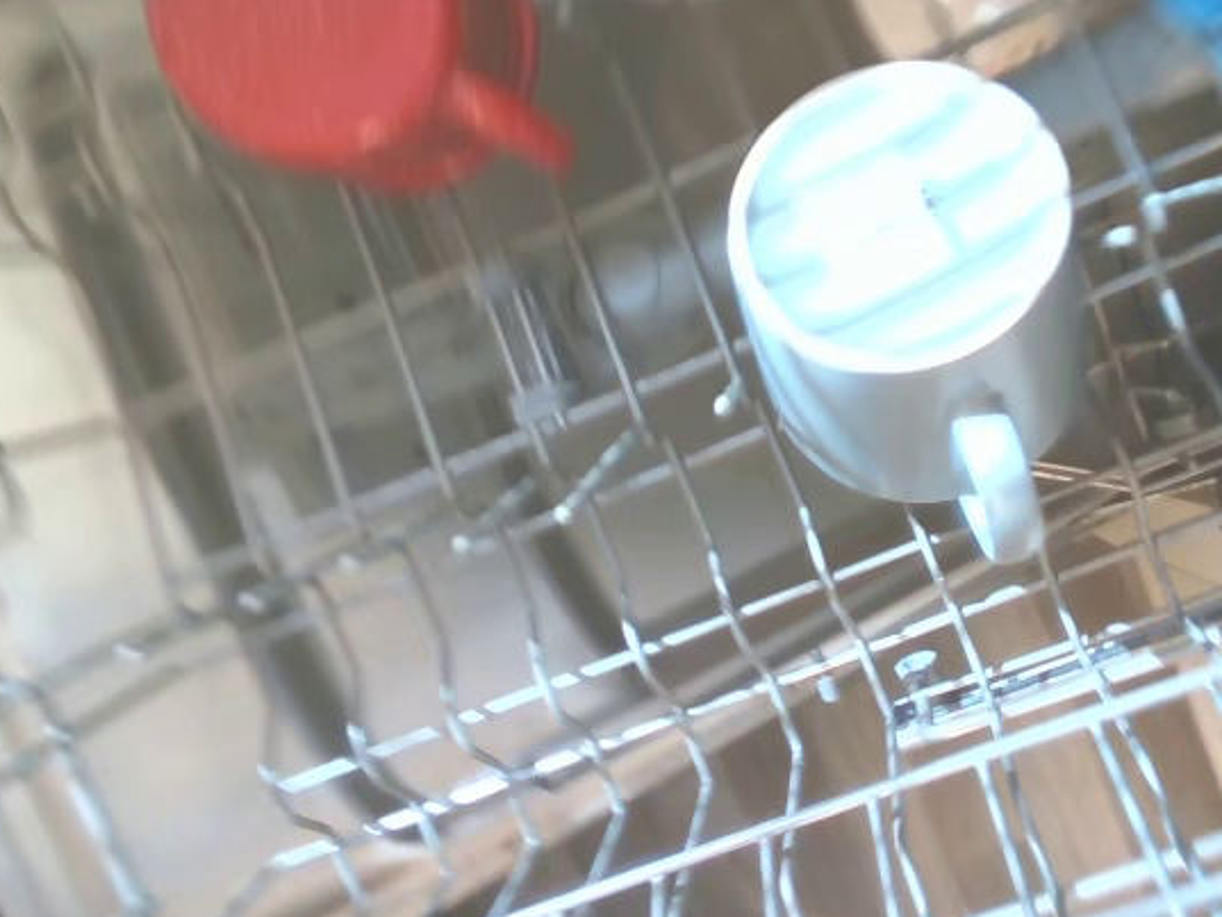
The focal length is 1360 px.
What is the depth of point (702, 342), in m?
0.433
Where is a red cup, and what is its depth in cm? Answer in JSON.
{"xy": [353, 51], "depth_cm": 34.4}
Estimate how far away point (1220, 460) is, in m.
0.417
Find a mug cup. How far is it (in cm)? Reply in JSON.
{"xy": [909, 276], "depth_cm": 30.5}
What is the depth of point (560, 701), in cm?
62.4
